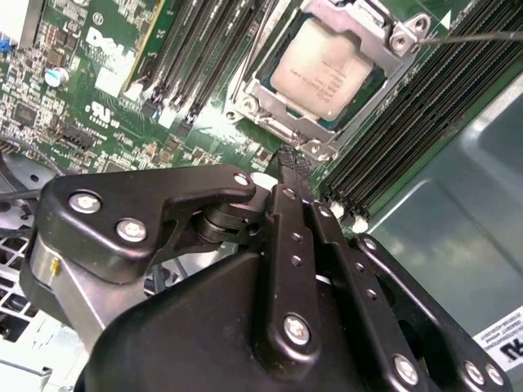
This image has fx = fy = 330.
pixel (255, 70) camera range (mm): 171
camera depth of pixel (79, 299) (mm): 66
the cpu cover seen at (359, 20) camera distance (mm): 157
